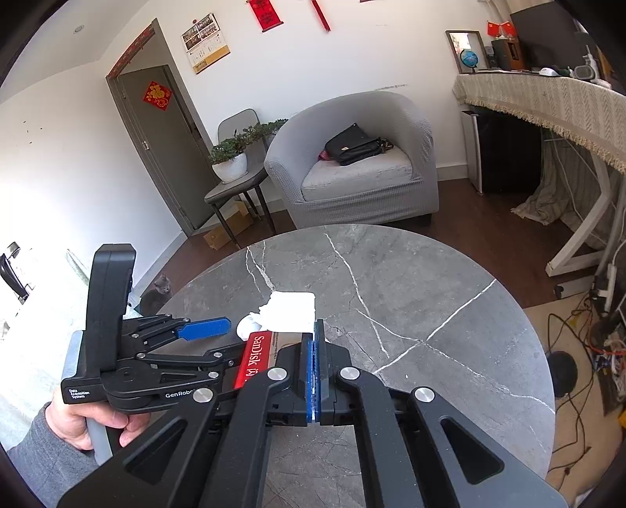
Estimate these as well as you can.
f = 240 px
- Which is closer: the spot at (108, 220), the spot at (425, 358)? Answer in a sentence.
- Of the spot at (108, 220) and the spot at (425, 358), the shallower in depth is the spot at (425, 358).
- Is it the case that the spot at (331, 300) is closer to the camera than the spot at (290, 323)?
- no
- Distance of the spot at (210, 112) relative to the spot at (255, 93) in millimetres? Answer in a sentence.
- Taking depth into account, the spot at (255, 93) and the spot at (210, 112) are 392mm apart.
